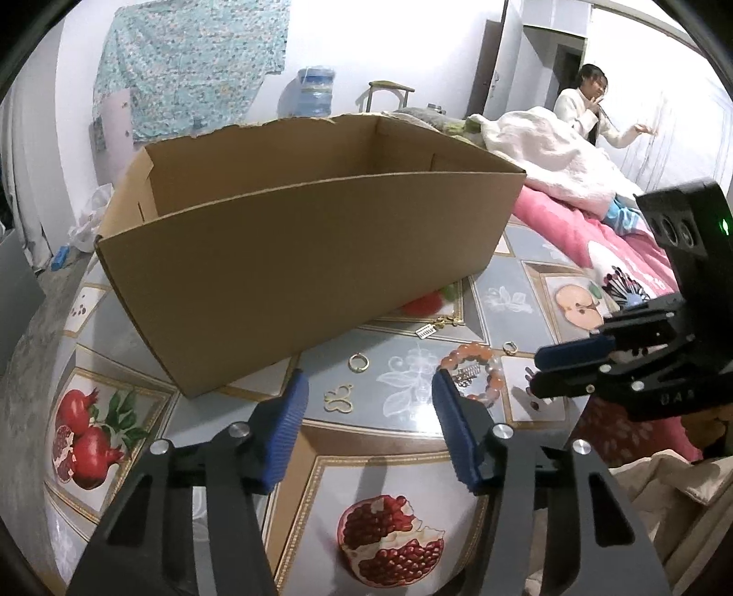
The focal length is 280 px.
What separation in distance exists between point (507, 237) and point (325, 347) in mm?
278

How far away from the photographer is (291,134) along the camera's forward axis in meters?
0.269

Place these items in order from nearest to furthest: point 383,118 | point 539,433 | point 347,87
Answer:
1. point 539,433
2. point 383,118
3. point 347,87

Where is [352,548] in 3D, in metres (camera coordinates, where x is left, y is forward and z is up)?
(0.007, 0.102, -0.118)

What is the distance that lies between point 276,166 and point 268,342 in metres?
0.233

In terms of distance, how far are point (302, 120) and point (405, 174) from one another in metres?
0.226

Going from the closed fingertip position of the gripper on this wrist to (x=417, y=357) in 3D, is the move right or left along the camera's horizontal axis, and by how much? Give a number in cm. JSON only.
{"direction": "right", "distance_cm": 3.5}

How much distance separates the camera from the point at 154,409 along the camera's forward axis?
0.432ft

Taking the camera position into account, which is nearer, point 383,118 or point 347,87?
point 383,118

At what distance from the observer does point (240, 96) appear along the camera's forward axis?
1.332 meters

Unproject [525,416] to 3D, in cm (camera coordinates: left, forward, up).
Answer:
(-11.0, 16.3, -7.4)

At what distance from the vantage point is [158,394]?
13.9cm

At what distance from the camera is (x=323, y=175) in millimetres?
332

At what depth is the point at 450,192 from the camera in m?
0.154

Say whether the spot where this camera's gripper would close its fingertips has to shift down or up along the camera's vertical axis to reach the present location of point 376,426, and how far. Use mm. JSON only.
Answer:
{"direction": "down", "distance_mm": 32}

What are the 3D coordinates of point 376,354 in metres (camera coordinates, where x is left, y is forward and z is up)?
(-0.007, 0.187, -0.030)

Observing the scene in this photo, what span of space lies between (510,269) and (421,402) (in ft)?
0.661

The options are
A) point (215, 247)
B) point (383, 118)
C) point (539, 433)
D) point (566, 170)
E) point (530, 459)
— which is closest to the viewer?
point (530, 459)

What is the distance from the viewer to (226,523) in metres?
0.043

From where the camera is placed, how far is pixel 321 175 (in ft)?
1.087

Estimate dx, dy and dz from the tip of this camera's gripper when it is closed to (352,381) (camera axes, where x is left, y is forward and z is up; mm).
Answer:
(8, 40, -10)

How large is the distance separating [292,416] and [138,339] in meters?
0.163

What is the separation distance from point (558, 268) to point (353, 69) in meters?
2.105

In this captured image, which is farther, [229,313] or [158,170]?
[158,170]

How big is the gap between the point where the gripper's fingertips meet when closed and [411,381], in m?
0.055

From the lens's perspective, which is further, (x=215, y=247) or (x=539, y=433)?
(x=539, y=433)

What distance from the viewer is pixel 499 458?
0.217ft
